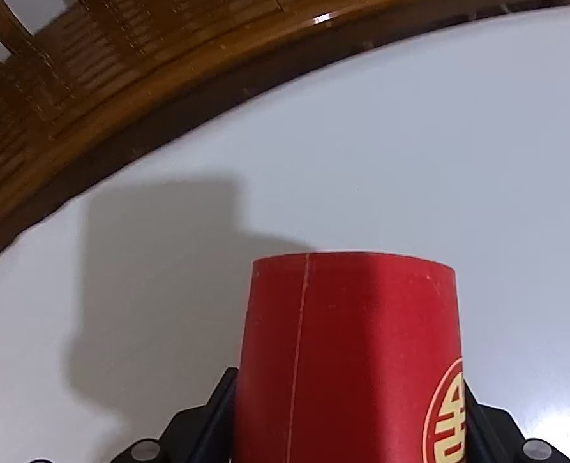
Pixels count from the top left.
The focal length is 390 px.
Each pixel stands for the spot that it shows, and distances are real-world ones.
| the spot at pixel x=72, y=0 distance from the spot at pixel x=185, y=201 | 35.3 inches |
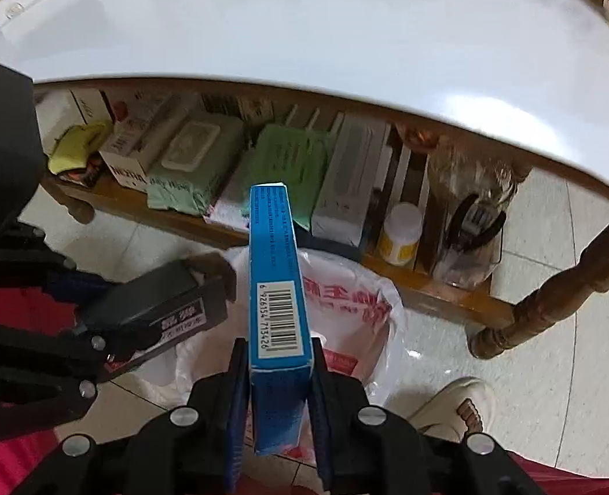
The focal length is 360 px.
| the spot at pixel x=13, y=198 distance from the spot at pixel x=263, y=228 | 3.8 inches |
